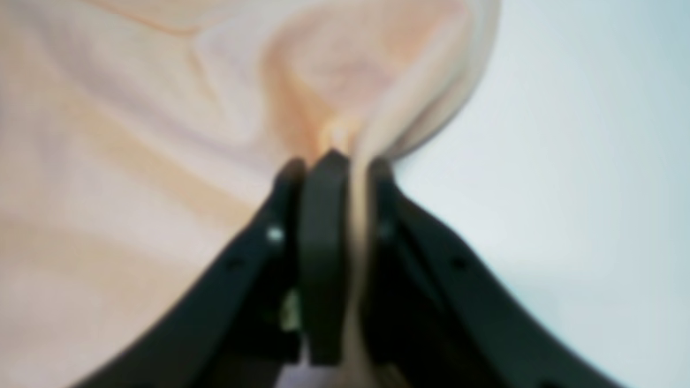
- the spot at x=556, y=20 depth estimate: 146 mm
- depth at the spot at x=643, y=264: 124 mm
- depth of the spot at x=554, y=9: 147 mm
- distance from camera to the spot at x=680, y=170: 129 mm
